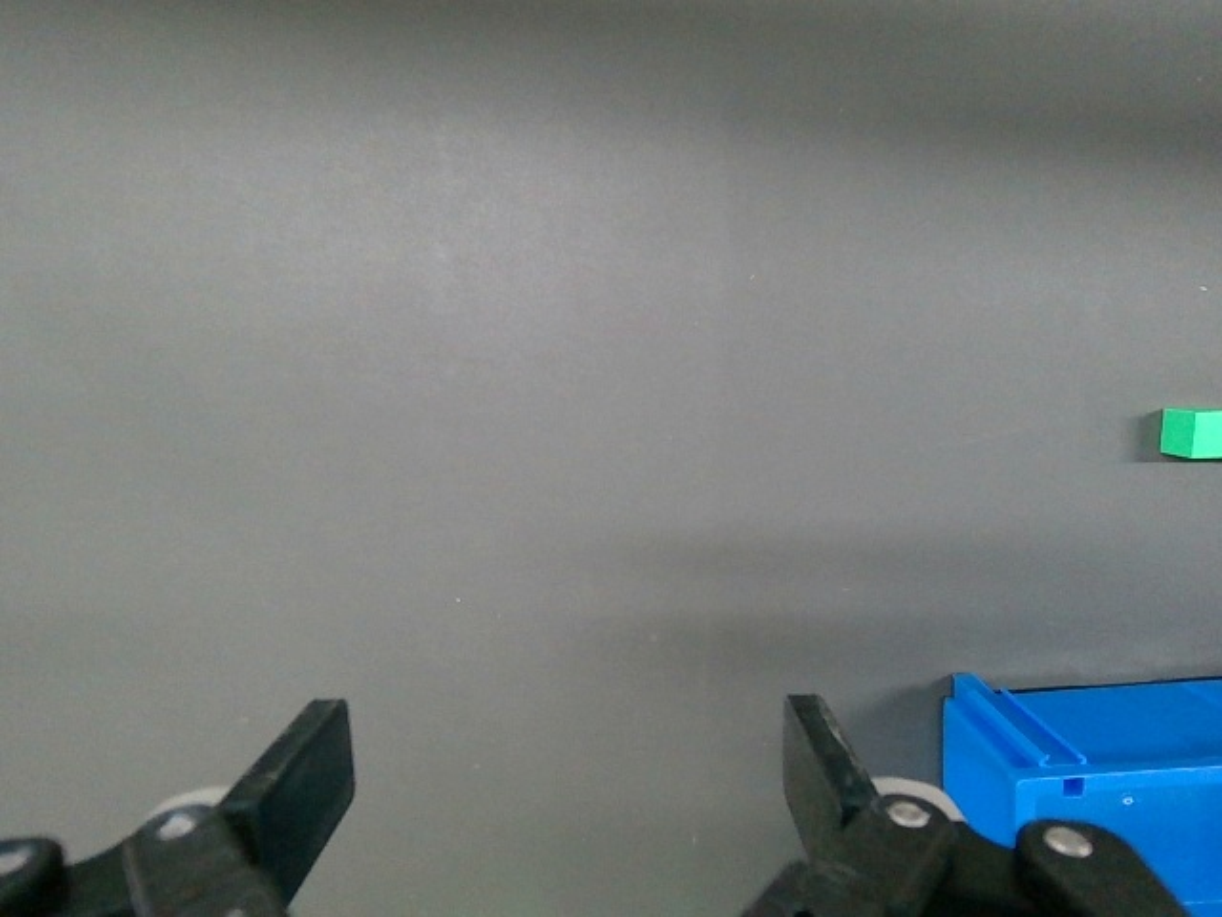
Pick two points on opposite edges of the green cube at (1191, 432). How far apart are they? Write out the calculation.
Real size: about 3.7 cm
Endpoints: (1191, 407), (1191, 457)
Size in pixels = 457 - 407 = 50 px
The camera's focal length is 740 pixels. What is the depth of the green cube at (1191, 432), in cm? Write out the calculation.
Distance = focal length * real size / size in pixels = 740 * 3.7 / 50 = 54.8 cm
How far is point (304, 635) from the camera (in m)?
0.594
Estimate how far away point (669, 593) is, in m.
0.590
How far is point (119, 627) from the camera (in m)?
0.593
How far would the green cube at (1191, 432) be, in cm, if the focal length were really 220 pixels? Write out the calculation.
Distance = focal length * real size / size in pixels = 220 * 3.7 / 50 = 16.3 cm
